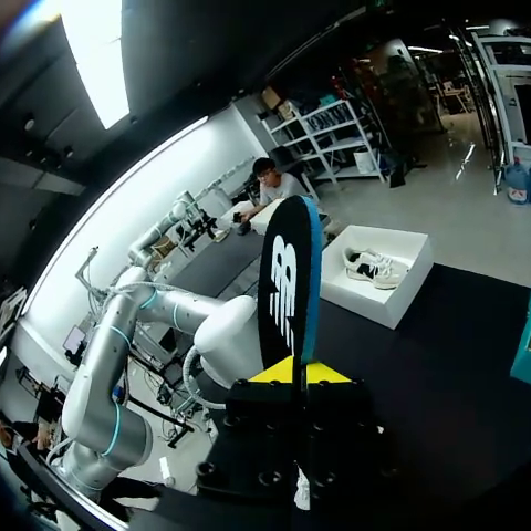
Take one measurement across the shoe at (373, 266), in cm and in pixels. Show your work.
Physical size ≈ 10.7 cm
Edges: (368, 280), (378, 253)
Size in the image = √((378 − 368)² + (280 − 253)²) = 29 px
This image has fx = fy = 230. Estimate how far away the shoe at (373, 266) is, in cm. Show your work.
Depth = focal length × physical size ÷ size in the image = 230 × 10.7 ÷ 29 = 84.9 cm
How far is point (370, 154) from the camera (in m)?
3.119
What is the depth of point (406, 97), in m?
3.815
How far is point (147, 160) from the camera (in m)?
3.312
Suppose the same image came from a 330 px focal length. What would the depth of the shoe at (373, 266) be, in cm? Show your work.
Depth = focal length × physical size ÷ size in the image = 330 × 10.7 ÷ 29 = 121.8 cm
